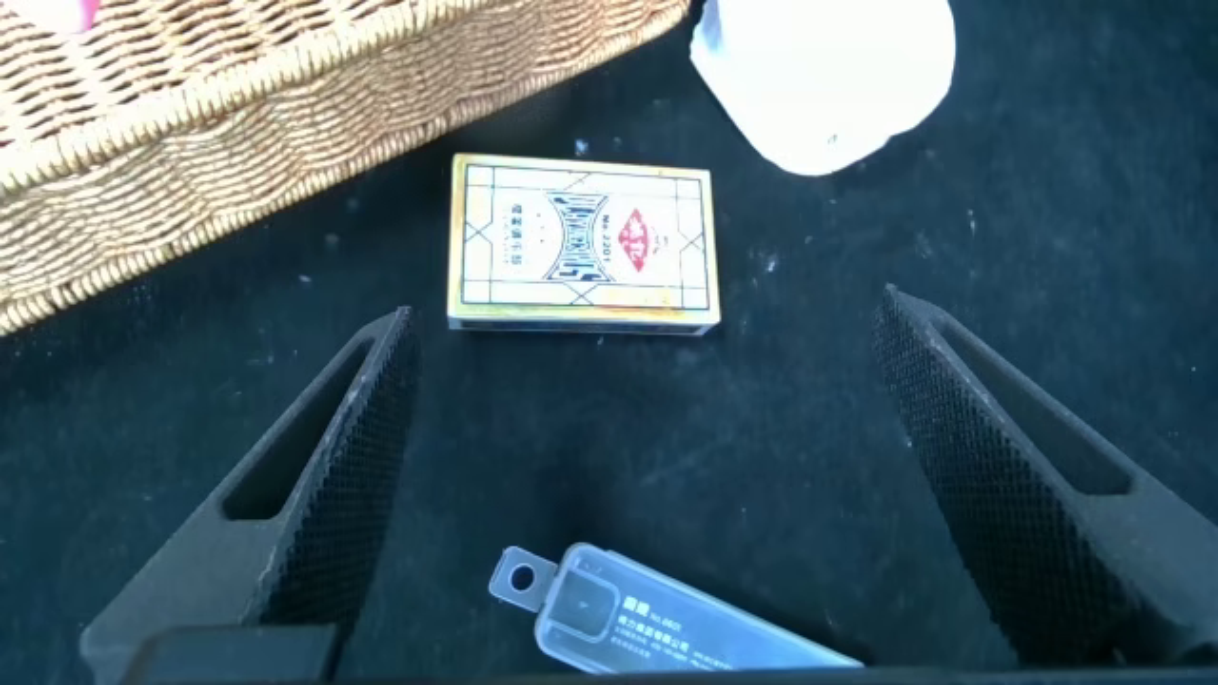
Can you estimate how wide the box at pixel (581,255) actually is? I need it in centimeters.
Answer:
6.3
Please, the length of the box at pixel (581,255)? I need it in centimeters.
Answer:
9.4
